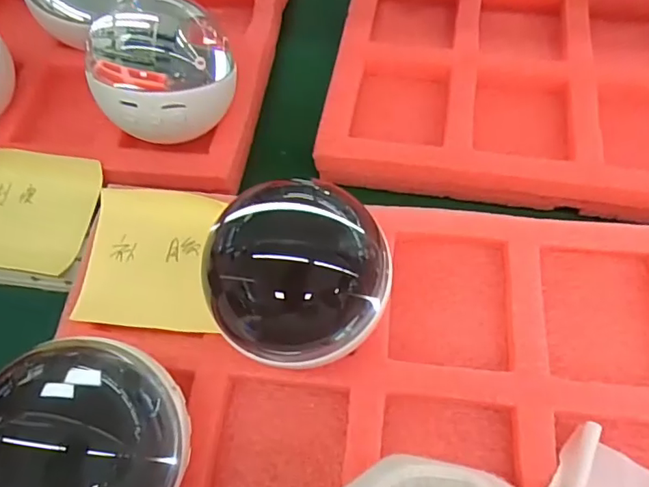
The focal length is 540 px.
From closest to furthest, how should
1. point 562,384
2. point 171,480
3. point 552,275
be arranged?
point 171,480, point 562,384, point 552,275

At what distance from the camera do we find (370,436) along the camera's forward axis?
0.737 feet

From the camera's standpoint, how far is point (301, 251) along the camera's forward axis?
20.8 centimetres

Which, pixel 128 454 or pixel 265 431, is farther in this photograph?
pixel 265 431

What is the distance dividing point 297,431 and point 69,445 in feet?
0.305

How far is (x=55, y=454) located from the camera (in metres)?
0.178

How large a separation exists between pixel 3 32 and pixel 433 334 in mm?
345

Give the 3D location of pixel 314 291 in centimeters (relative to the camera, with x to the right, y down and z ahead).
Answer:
(-0.4, 1.8, 20.8)

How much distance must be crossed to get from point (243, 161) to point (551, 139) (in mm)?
179

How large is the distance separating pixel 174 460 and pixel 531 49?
0.315 m

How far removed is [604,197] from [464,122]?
0.278ft

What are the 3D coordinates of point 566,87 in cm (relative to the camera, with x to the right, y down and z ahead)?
(14.4, -9.3, 32.0)

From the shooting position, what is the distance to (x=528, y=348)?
0.239 meters

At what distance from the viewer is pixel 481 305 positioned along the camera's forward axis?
259 mm

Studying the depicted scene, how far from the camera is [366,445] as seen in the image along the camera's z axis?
22.3 centimetres

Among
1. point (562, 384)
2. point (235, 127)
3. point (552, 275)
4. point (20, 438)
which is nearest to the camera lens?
point (20, 438)

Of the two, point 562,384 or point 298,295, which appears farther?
point 562,384

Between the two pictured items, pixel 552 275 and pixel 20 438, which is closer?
pixel 20 438

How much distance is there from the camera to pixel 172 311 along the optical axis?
0.249 m

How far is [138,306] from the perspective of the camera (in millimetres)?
253

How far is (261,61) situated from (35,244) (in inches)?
6.70

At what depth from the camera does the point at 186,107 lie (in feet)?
0.896

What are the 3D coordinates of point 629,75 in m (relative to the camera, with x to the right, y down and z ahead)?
(0.182, -0.100, 0.322)
